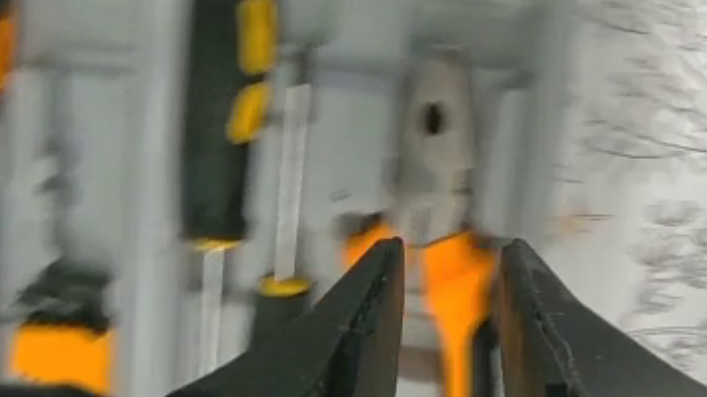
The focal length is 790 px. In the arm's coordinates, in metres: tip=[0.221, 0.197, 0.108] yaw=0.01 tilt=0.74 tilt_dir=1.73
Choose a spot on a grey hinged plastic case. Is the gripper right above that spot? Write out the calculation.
Grey hinged plastic case: pixel (363, 3)
Where the gripper would land: (491, 183)
Error right in the image ~ -0.041 m
Error up in the image ~ 0.054 m
Image right, in the arm's axes = (cos(yaw), sin(yaw)) = (cos(0.01), sin(0.01)) = (1.000, 0.010)
Image up, in the arm's axes = (-sin(yaw), cos(yaw)) = (-0.010, 1.000)
Move = error right * image right + error up * image up = -0.041 * (1.000, 0.010) + 0.054 * (-0.010, 1.000) = (-0.042, 0.054) m
Target = tip + move = (0.221, 0.197) + (-0.042, 0.054) = (0.179, 0.251) m
Length of the move = sqrt((-0.042)**2 + 0.054**2) = 0.068 m
Lined up (within 0.02 m)? 0.068 >= 0.02, so no
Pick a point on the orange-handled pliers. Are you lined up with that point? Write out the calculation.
Orange-handled pliers: pixel (449, 261)
Where the gripper would land: (491, 183)
Error right in the image ~ -0.011 m
Error up in the image ~ -0.022 m
Image right, in the arm's axes = (cos(yaw), sin(yaw)) = (cos(0.01), sin(0.01)) = (1.000, 0.010)
Image up, in the arm's axes = (-sin(yaw), cos(yaw)) = (-0.010, 1.000)
Move = error right * image right + error up * image up = -0.011 * (1.000, 0.010) + (-0.022) * (-0.010, 1.000) = (-0.011, -0.022) m
Target = tip + move = (0.221, 0.197) + (-0.011, -0.022) = (0.210, 0.175) m
Length of the move = sqrt((-0.011)**2 + (-0.022)**2) = 0.025 m
Lined up (within 0.02 m)? 0.025 >= 0.02, so no
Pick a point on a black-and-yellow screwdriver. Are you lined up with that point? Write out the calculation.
Black-and-yellow screwdriver: pixel (235, 7)
Where the gripper would land: (491, 183)
Error right in the image ~ -0.074 m
Error up in the image ~ 0.052 m
Image right, in the arm's axes = (cos(yaw), sin(yaw)) = (cos(0.01), sin(0.01)) = (1.000, 0.010)
Image up, in the arm's axes = (-sin(yaw), cos(yaw)) = (-0.010, 1.000)
Move = error right * image right + error up * image up = -0.074 * (1.000, 0.010) + 0.052 * (-0.010, 1.000) = (-0.075, 0.051) m
Target = tip + move = (0.221, 0.197) + (-0.075, 0.051) = (0.146, 0.248) m
Length of the move = sqrt((-0.075)**2 + 0.051**2) = 0.091 m
Lined up (within 0.02 m)? 0.091 >= 0.02, so no
